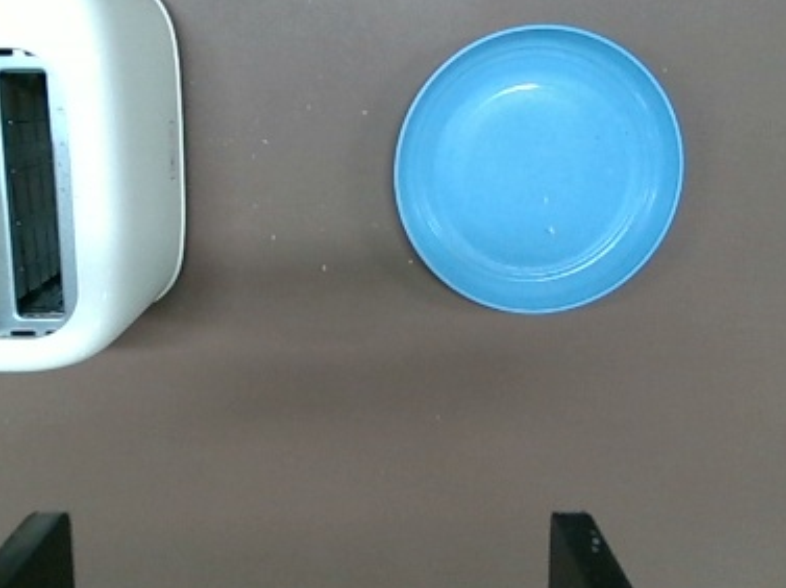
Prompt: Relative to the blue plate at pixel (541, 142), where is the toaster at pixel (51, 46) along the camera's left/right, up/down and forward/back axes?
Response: 27.9 centimeters to the left, 3.1 centimeters up, 16.4 centimeters back.

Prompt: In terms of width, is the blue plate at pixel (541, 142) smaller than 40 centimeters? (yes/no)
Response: Yes.

